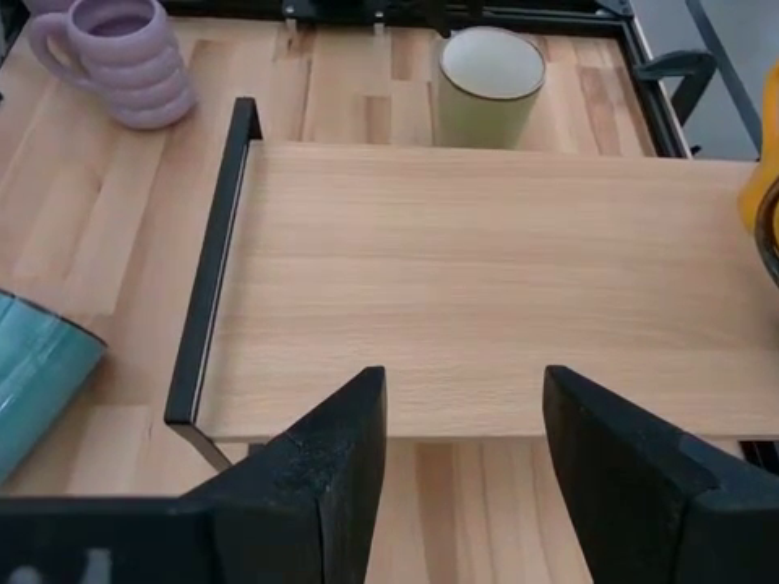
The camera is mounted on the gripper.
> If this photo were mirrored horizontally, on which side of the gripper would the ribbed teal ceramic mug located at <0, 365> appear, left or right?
right
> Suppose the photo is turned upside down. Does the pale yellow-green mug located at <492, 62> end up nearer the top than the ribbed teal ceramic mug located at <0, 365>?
no
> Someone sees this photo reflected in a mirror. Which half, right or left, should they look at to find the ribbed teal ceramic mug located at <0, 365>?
right
